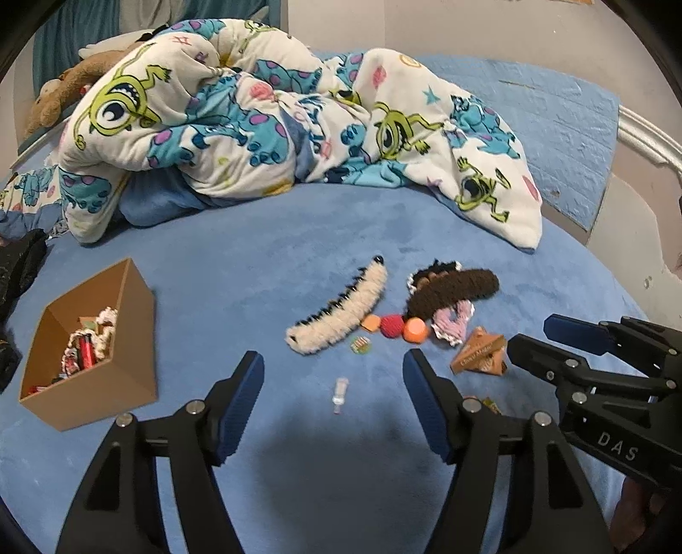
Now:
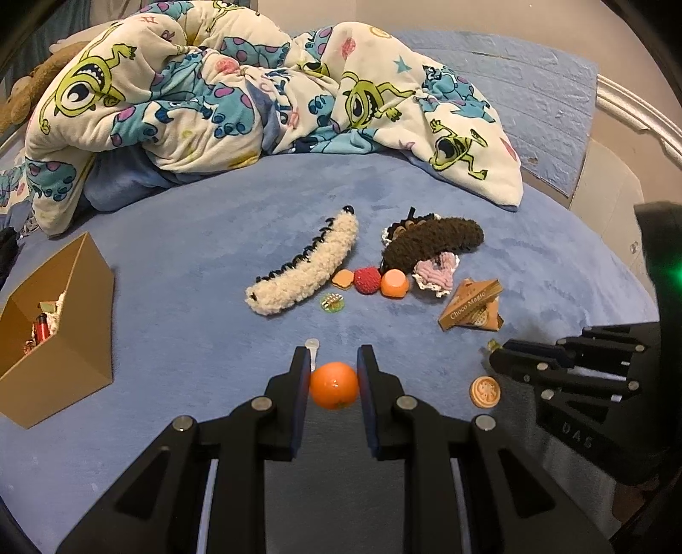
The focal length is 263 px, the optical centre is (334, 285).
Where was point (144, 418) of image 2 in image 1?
hidden
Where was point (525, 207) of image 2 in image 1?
[543, 249]
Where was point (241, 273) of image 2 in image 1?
[280, 311]
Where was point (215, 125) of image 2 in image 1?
[251, 153]
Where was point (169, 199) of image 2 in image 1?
[205, 224]
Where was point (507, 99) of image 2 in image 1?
[532, 130]
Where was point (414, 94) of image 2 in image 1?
[442, 126]
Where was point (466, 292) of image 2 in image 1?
[476, 342]
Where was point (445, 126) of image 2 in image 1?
[471, 165]
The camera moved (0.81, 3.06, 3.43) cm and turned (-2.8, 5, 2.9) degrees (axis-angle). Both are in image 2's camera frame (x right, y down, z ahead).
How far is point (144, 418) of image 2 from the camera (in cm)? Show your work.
Match in image 1: hidden, so can't triangulate
Estimated depth ≈ 14.7 cm
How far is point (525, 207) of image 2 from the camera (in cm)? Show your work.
Match in image 1: (543, 249)
Lens distortion: too large to triangulate
Estimated depth ≈ 34.6 cm
